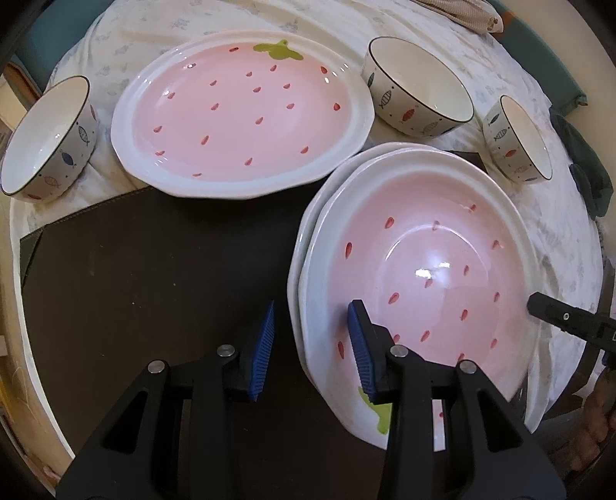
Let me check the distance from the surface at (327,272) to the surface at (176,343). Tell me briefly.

The distance is about 3.9 inches.

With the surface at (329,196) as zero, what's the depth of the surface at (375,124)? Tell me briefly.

Roughly 2.5 inches.

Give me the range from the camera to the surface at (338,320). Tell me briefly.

Roughly 4.6 inches from the viewpoint.

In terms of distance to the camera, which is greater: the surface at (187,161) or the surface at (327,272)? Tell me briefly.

The surface at (187,161) is further.

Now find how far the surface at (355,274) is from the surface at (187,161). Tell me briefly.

5.3 inches or so.

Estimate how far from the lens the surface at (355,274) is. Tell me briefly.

Looks like 5.2 inches.

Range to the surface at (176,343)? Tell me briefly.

Roughly 4.6 inches from the viewpoint.

